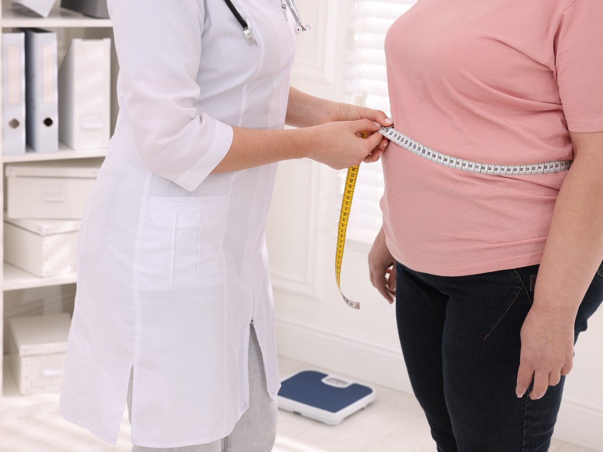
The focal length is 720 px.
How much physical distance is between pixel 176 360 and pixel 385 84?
1.65m

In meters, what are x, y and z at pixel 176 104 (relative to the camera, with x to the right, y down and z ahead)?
(-0.19, -0.19, 1.12)

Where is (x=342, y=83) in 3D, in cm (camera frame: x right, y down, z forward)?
(16, -54, 274)

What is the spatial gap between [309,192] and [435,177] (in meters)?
1.70

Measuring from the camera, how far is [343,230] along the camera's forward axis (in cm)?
158

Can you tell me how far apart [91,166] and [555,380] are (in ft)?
6.27

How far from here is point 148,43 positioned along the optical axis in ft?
3.56

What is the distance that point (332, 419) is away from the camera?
2.51 meters

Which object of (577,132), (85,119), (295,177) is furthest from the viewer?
(295,177)

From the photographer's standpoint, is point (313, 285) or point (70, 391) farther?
point (313, 285)

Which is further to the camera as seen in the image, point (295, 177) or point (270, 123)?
point (295, 177)

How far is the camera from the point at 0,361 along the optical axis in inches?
96.9

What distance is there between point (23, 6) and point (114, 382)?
5.40 ft

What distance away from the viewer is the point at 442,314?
4.45 feet

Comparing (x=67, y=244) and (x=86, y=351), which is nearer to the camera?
(x=86, y=351)

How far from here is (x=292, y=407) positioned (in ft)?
8.50

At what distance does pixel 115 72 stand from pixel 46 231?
63cm

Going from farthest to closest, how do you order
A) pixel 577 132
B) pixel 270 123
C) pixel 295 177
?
pixel 295 177 → pixel 270 123 → pixel 577 132

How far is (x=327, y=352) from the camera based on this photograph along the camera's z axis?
9.77ft

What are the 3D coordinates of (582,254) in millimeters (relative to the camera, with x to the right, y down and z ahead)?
(434, 43, 1107)

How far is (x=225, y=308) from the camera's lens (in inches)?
51.2

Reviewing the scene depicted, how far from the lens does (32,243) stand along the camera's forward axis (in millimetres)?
2520

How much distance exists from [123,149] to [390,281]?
679 millimetres
